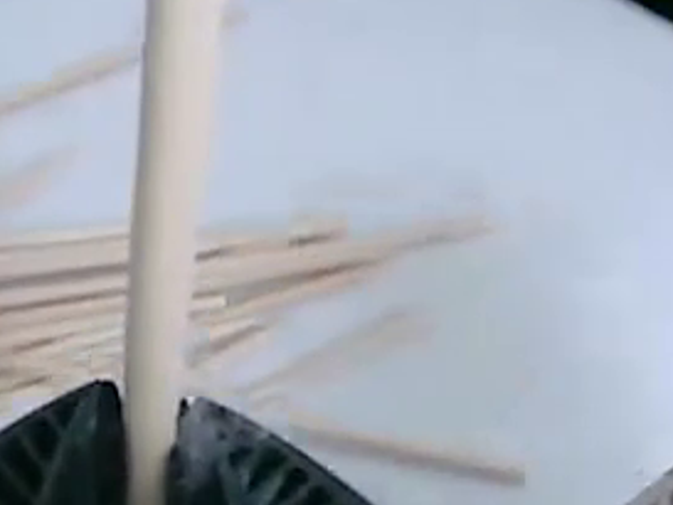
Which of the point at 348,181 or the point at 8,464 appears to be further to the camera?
the point at 348,181

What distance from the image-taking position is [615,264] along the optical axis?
42.7 cm

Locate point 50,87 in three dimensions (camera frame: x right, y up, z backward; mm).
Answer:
(-107, 62, -410)

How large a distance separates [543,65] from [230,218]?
0.145 meters

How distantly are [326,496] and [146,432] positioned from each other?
3.1 cm

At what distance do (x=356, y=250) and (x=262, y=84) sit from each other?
78 millimetres

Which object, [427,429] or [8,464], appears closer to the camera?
[8,464]

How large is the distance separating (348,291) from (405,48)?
0.111m

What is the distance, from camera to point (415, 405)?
387 millimetres

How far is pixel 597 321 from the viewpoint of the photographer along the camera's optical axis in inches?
16.34

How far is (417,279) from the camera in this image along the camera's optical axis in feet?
1.339

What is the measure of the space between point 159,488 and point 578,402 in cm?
28.3

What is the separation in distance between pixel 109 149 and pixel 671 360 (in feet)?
0.692

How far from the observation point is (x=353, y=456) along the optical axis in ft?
1.227

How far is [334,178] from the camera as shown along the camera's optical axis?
420 mm

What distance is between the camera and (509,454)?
1.268 feet

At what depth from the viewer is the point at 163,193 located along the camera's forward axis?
0.419ft

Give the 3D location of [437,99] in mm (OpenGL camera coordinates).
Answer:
(39, 59, -445)

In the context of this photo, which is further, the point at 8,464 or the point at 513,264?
the point at 513,264

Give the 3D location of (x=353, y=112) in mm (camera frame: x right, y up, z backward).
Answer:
(7, 54, -435)

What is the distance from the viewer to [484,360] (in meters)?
0.399
